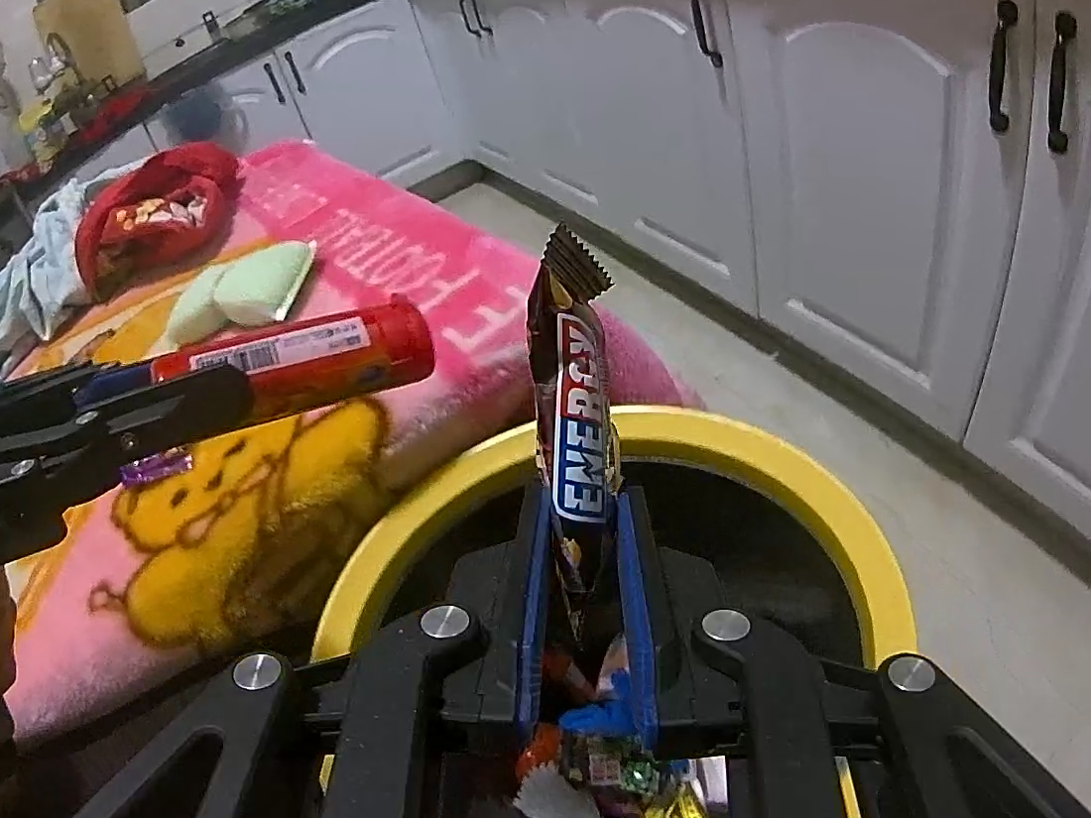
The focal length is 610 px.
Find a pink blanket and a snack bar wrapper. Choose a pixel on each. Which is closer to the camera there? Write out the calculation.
Pink blanket: pixel (188, 565), depth ≈ 25.0 cm
Snack bar wrapper: pixel (579, 463), depth ≈ 12.0 cm
Comparison: 12.0 < 25.0
Closer: snack bar wrapper
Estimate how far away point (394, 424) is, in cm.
30.2
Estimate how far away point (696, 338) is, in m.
1.13
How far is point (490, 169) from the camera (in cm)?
185.4
